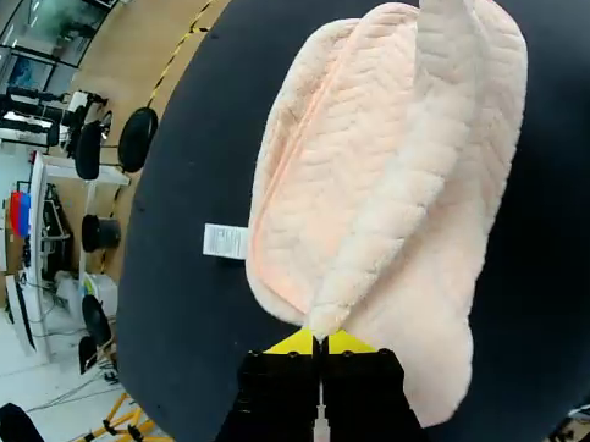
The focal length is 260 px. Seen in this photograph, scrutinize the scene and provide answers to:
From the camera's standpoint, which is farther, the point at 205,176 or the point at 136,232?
the point at 136,232

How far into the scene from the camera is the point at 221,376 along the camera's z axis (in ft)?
0.904

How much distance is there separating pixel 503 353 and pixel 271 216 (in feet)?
0.859

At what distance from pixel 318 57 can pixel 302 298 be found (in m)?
0.232

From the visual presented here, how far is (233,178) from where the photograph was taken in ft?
0.872

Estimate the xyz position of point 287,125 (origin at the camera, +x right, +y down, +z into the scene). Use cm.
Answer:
(-0.8, -8.9, 23.1)

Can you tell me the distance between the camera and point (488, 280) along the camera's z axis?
6.83 inches

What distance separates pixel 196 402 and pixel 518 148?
508mm

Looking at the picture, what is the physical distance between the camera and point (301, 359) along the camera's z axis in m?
0.086

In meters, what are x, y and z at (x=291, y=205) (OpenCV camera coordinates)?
(-0.003, -0.013, 0.225)

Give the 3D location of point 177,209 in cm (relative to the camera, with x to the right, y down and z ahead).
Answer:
(-14.6, -1.5, 29.8)

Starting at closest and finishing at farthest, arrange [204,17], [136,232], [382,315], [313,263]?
[382,315] → [313,263] → [136,232] → [204,17]

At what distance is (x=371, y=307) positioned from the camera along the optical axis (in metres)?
0.138

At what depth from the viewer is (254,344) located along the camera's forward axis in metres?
0.256

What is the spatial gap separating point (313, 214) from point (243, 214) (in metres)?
0.080

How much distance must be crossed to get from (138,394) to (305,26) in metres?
0.682

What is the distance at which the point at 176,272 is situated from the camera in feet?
0.981

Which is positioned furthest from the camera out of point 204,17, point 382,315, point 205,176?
point 204,17

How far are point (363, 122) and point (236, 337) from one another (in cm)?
25.4

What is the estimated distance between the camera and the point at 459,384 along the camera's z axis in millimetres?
117

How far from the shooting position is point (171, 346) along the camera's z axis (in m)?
0.309

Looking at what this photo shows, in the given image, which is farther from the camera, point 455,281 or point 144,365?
point 144,365

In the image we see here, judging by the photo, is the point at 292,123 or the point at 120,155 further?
the point at 120,155
